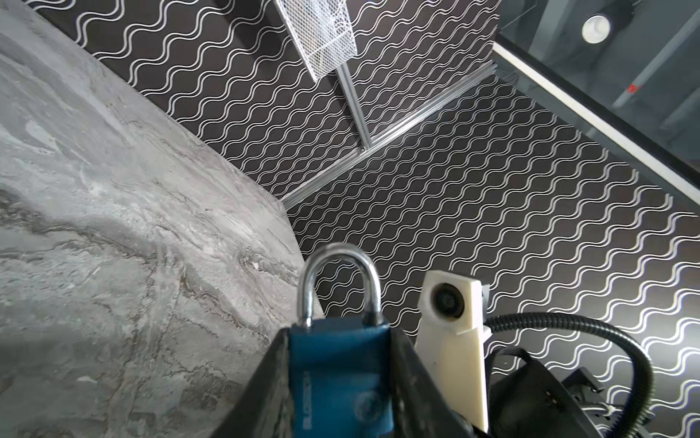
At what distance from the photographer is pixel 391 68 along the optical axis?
2.458 ft

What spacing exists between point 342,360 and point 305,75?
0.689 m

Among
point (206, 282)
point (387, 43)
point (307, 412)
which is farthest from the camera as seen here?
point (387, 43)

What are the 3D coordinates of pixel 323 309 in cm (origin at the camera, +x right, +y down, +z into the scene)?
(-6.6, 32.0, 80.5)

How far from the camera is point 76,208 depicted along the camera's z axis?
26.1cm

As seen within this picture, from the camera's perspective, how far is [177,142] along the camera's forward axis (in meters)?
0.501

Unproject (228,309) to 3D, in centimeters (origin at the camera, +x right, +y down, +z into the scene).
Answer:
(-18.5, 15.7, 39.3)

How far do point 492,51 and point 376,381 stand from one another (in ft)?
3.610

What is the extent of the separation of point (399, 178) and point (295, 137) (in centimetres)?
38.4

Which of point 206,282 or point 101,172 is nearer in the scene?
point 101,172

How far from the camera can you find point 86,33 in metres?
0.411

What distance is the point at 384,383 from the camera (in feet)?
0.276

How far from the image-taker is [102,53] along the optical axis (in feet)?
1.436

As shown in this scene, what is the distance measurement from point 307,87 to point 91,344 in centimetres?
63.8

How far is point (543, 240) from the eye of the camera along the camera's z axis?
2.166 ft

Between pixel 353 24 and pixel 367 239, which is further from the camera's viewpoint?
pixel 367 239

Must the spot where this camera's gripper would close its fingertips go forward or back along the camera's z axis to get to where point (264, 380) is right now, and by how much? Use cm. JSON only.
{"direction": "back", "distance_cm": 2.7}

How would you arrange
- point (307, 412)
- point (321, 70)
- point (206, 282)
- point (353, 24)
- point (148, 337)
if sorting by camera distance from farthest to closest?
1. point (353, 24)
2. point (321, 70)
3. point (206, 282)
4. point (148, 337)
5. point (307, 412)

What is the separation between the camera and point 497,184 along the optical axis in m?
0.754

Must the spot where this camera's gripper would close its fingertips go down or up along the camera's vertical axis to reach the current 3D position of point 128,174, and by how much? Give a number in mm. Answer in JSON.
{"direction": "up", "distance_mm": 90}

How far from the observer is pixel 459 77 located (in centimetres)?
89.7

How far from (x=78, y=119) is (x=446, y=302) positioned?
473 millimetres

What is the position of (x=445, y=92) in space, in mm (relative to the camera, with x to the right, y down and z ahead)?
(381, -392, 919)

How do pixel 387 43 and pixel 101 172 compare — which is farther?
pixel 387 43

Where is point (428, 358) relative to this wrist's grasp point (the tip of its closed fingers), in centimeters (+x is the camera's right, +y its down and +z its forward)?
(5.8, 4.7, 7.2)

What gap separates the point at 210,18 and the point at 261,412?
62.0 cm

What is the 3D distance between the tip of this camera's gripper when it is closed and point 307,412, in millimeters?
22
